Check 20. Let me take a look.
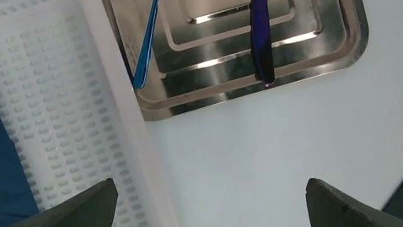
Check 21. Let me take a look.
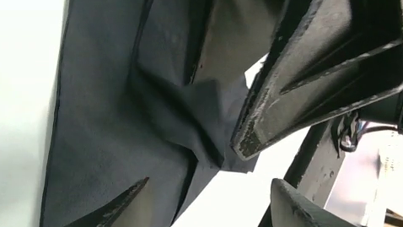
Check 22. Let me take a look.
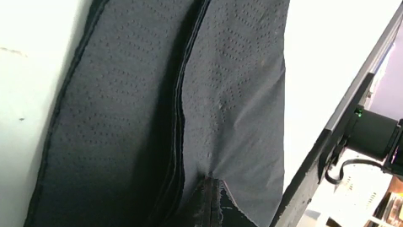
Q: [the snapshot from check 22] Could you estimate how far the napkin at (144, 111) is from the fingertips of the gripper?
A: Roughly 6.1 cm.
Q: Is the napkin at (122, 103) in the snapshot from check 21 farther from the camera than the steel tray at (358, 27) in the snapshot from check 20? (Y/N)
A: N.
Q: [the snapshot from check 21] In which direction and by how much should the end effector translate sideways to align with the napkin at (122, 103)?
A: Left: 4.2 cm.
